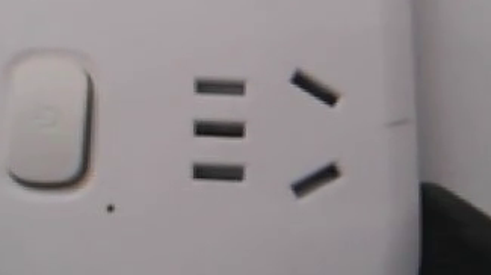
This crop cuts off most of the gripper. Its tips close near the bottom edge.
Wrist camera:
Pointing the fingers straight at the power strip at 180,174 calls for a shift of 0.0 inches to the right and 0.9 inches up.
